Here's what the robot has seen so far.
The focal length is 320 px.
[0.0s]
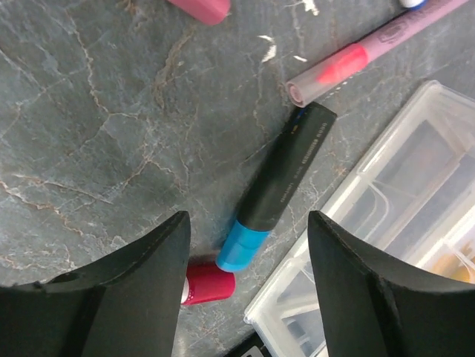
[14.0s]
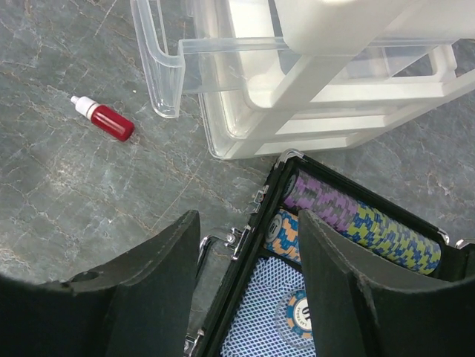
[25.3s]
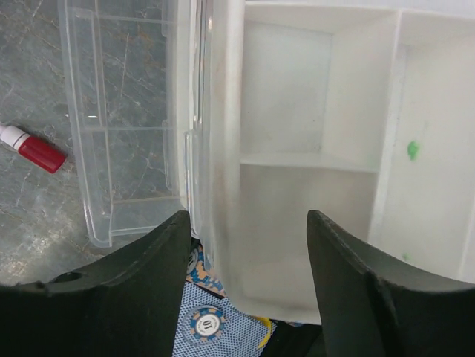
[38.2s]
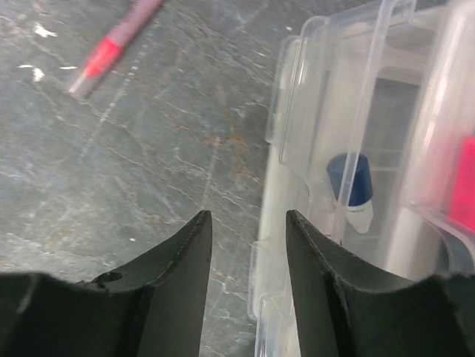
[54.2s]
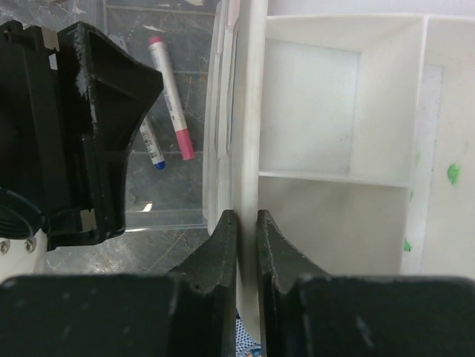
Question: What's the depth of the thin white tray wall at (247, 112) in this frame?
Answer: 12.9 cm.

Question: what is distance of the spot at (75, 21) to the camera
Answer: 31.7 cm.

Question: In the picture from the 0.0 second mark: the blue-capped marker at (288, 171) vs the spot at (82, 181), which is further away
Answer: The blue-capped marker at (288, 171).

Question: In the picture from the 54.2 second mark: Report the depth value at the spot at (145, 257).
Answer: 34.8 cm.

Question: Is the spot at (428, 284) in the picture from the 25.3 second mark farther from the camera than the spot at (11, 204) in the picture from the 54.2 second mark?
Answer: No.

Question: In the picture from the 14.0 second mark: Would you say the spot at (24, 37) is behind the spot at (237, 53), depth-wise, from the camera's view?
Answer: Yes.

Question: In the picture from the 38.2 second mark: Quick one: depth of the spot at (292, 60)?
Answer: 23.1 cm.

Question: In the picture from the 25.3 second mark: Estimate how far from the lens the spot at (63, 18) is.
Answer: 29.5 cm.

